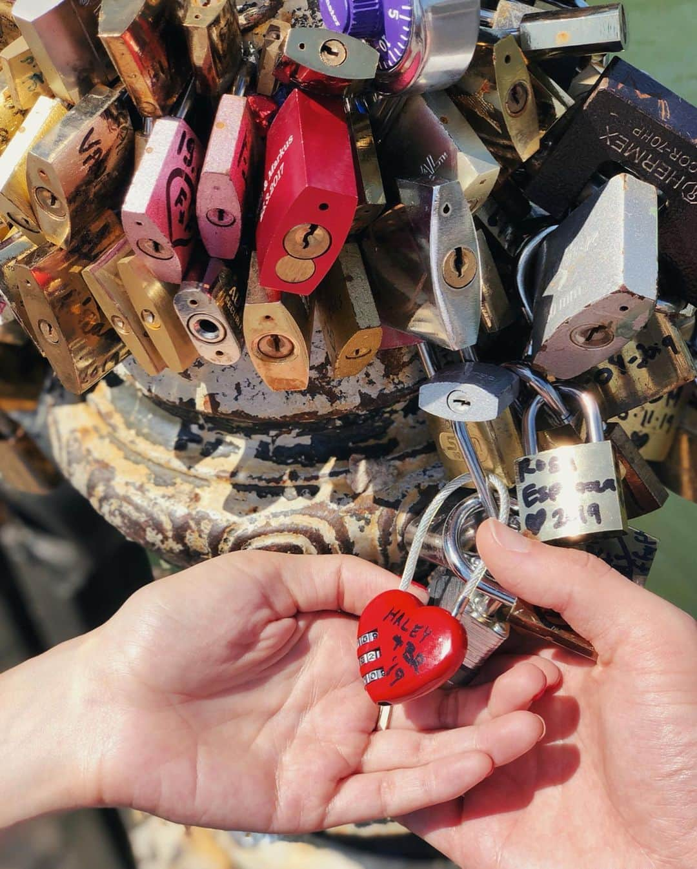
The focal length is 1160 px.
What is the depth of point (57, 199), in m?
0.36
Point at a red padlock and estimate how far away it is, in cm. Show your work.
Pixel: (305, 195)
Opposite edges: (293, 292), (317, 99)
Size in the image = √((317 - 293)² + (292 - 99)²) = 194 px
Physical size ≈ 5.7 cm
Depth = focal length · physical size / size in the image = 1160 · 5.7 / 194 = 34.1 cm
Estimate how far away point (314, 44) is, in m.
0.34
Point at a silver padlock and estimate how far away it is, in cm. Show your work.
Pixel: (596, 277)
Opposite edges: (556, 376), (636, 178)
Size in the image = √((636 - 556)² + (376 - 178)²) = 214 px
Physical size ≈ 6.7 cm
Depth = focal length · physical size / size in the image = 1160 · 6.7 / 214 = 36.3 cm
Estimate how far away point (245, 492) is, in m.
0.45
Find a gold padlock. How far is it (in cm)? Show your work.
Pixel: (82, 164)
Opposite edges: (47, 239), (118, 88)
Size in the image = √((118 - 47)² + (239 - 88)²) = 167 px
Physical size ≈ 5.2 cm
Depth = focal length · physical size / size in the image = 1160 · 5.2 / 167 = 36.1 cm
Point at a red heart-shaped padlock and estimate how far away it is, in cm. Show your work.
Pixel: (406, 647)
Opposite edges: (366, 687), (446, 609)
Size in the image = √((446 - 366)² + (687 - 609)²) = 112 px
Physical size ≈ 3.7 cm
Depth = focal length · physical size / size in the image = 1160 · 3.7 / 112 = 38.3 cm
